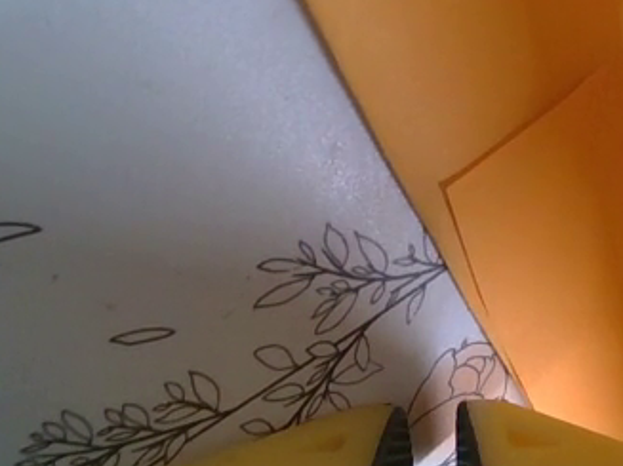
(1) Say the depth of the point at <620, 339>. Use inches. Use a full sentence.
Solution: Looking through the camera, the point at <620, 339> is about 4 inches away.
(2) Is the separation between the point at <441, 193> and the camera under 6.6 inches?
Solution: Yep.
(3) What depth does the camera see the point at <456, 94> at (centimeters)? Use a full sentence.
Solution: The distance from the camera to the point at <456, 94> is 8 centimeters.
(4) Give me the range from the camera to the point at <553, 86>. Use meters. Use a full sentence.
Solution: In this image, the depth of the point at <553, 86> is roughly 0.09 meters.
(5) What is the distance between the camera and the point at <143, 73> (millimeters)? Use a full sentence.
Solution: The z-distance from the camera to the point at <143, 73> is 67 millimeters.
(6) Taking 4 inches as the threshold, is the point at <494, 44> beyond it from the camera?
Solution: Nope.
